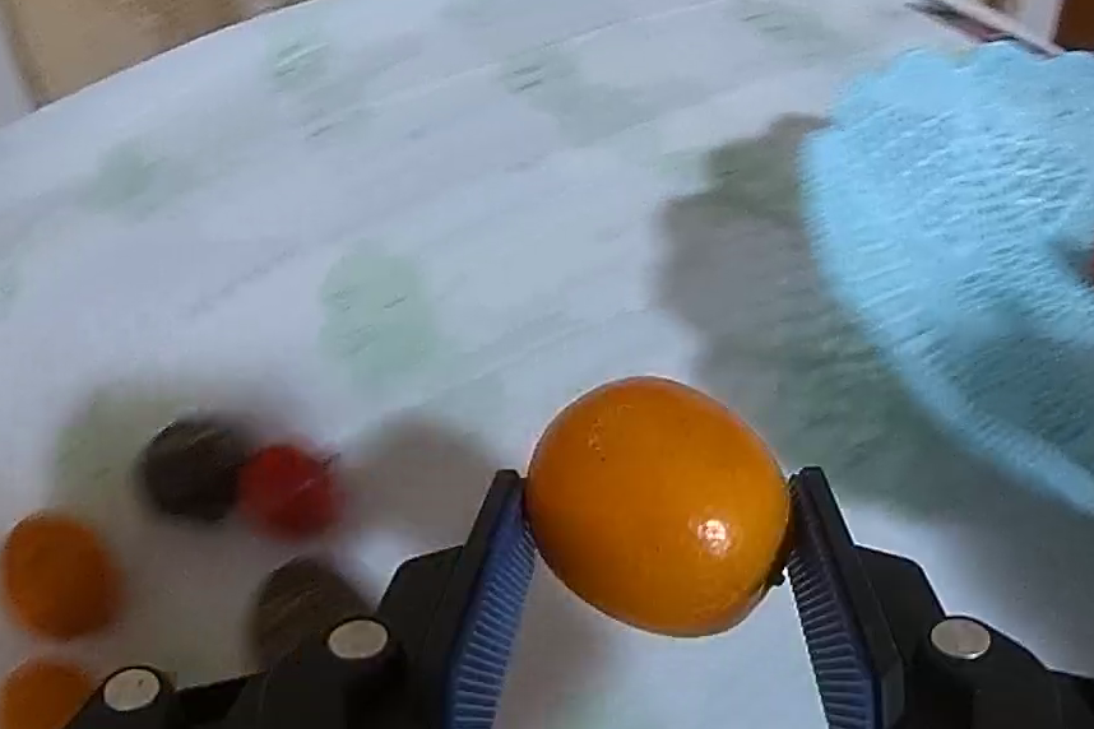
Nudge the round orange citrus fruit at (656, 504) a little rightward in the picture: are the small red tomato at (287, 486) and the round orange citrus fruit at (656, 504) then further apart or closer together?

further apart

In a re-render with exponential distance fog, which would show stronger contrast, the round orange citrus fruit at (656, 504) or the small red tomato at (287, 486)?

the round orange citrus fruit

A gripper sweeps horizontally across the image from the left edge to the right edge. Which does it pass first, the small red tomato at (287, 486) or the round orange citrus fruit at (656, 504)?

the small red tomato

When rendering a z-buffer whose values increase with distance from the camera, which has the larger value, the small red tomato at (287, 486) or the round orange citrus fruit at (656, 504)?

the small red tomato

